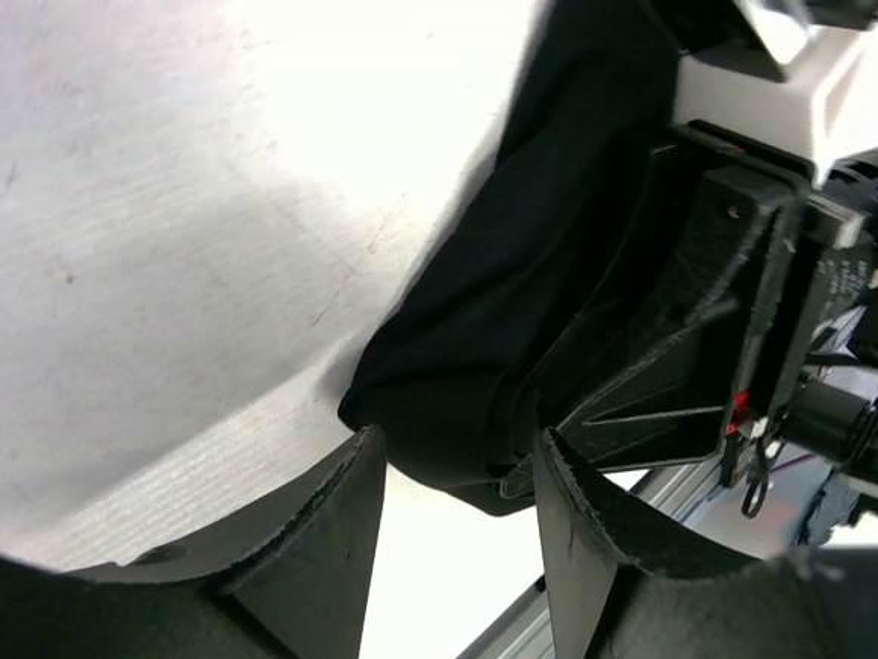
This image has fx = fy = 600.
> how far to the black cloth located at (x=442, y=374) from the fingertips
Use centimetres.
4.3
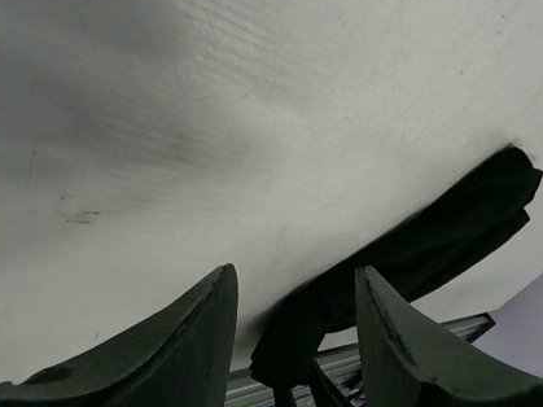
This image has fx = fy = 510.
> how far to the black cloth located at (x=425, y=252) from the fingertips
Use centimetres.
19.6
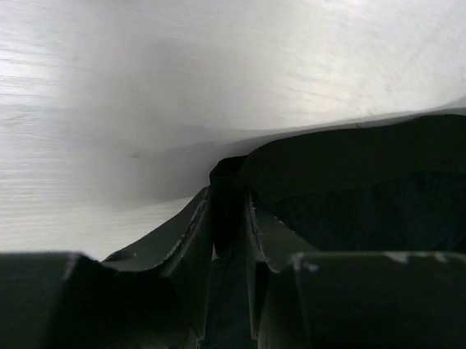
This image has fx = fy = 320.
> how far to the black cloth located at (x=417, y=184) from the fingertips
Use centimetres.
13.8
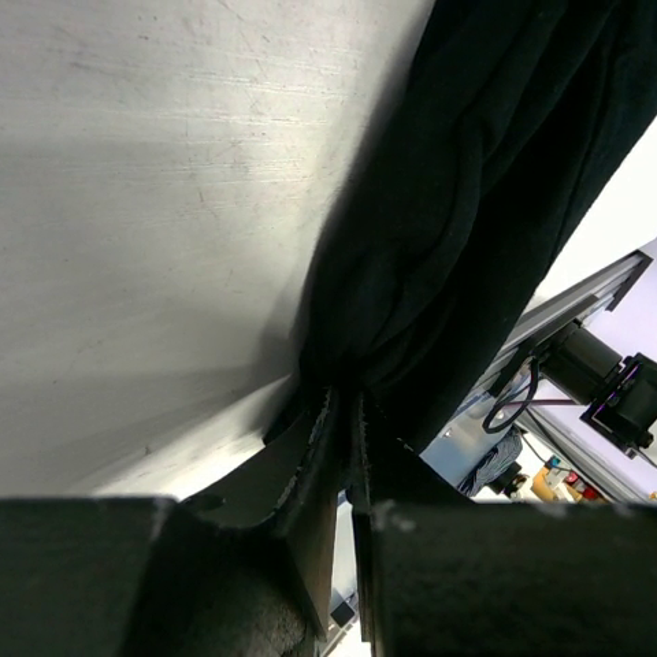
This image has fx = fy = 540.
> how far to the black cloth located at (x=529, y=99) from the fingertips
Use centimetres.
8.7
